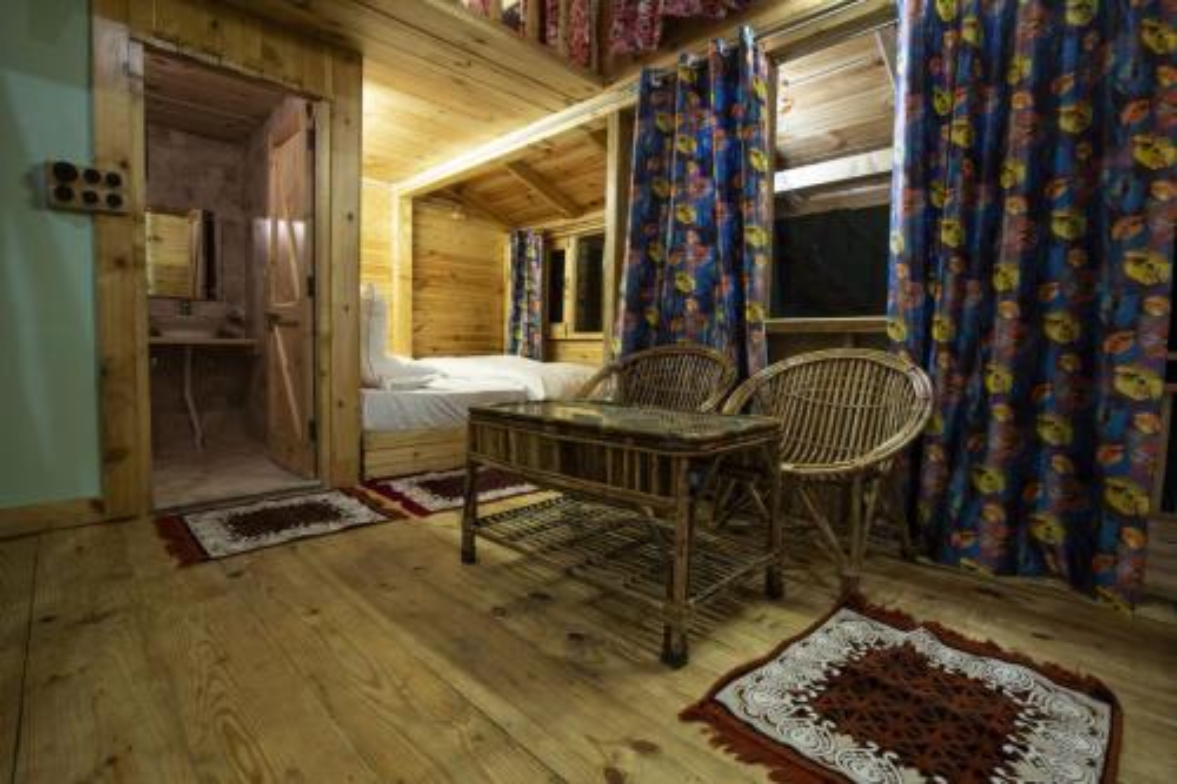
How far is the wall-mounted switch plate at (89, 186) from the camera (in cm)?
216.6
